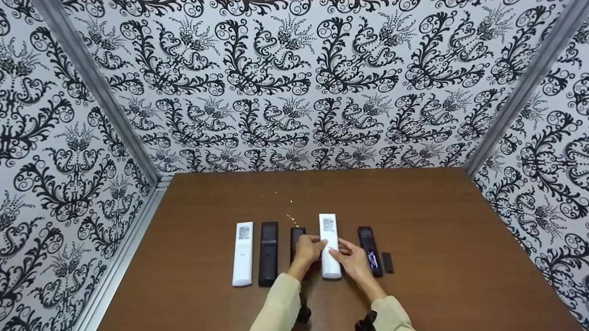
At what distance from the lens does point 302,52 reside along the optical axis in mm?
594

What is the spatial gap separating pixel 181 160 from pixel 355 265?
69.0cm

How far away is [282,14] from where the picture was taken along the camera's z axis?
0.534m

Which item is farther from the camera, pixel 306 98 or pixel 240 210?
pixel 240 210

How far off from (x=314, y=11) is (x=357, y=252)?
0.576 m

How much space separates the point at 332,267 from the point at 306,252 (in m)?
0.107

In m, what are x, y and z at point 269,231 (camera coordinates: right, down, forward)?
(-0.070, 0.203, 0.714)

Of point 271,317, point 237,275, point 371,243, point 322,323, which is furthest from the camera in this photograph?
point 371,243

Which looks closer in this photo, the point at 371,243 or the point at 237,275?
the point at 237,275

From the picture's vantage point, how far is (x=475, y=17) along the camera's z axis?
55.7 centimetres

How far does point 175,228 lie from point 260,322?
0.448 m

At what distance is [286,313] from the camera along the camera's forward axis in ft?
1.488

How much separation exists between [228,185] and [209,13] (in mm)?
547

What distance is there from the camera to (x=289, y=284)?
1.587 ft

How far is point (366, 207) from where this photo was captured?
2.625 feet

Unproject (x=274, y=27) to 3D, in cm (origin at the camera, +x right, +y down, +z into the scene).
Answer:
(-4.2, -31.2, 55.2)

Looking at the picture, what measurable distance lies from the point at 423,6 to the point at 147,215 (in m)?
0.982

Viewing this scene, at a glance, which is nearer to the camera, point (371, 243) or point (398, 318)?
point (398, 318)

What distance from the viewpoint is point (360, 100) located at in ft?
2.282

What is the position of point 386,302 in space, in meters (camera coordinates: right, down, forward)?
(0.192, 0.286, 0.494)

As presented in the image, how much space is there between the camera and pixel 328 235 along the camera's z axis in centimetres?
68.0

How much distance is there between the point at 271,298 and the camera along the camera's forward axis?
0.458 m

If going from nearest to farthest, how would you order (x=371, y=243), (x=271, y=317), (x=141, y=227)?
(x=271, y=317) < (x=371, y=243) < (x=141, y=227)
